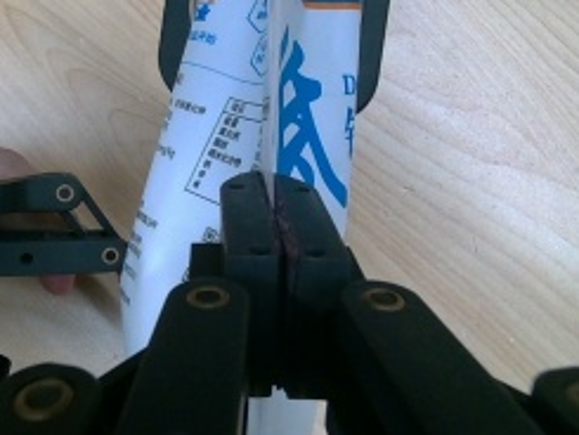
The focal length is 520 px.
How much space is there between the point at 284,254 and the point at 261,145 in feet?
0.154

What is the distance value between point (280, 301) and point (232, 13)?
0.254 ft

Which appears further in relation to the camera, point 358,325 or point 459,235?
point 459,235

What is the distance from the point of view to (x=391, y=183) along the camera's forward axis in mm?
256

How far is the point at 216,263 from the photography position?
0.089 metres

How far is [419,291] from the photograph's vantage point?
260mm

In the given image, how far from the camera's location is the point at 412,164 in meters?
0.256

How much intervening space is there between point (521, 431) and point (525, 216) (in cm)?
22.7

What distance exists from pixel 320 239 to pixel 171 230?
54 mm

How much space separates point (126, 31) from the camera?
0.242 m

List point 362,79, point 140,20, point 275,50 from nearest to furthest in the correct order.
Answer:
point 275,50, point 362,79, point 140,20

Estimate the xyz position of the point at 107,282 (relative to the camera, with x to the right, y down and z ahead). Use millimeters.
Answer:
(-91, 32, 248)

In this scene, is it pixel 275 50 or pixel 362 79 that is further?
pixel 362 79

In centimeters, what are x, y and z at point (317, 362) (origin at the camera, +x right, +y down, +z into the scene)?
(0.4, 2.3, 8.4)

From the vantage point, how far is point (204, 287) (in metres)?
0.074

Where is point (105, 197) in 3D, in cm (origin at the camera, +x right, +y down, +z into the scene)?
(-9.1, -1.0, 24.5)

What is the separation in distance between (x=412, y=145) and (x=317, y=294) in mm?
189

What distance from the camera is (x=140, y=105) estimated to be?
24.4 centimetres

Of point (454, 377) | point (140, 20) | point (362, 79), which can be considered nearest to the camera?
point (454, 377)

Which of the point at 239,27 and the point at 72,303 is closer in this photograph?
the point at 239,27

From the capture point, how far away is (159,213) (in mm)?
127

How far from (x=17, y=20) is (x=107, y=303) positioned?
0.490 ft

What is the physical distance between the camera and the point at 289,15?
12.3cm
